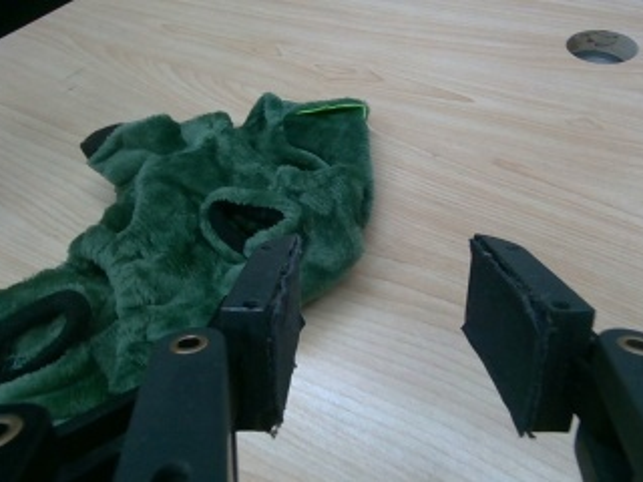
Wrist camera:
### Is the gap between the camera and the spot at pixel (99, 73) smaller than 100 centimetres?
yes

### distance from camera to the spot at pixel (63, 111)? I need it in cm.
Around 37.2 centimetres.

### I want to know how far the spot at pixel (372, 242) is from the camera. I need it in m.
Roughly 0.236 metres.

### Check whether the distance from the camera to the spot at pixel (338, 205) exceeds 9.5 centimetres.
yes

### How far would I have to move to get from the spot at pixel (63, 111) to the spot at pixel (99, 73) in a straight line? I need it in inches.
I'd say 2.2 inches.

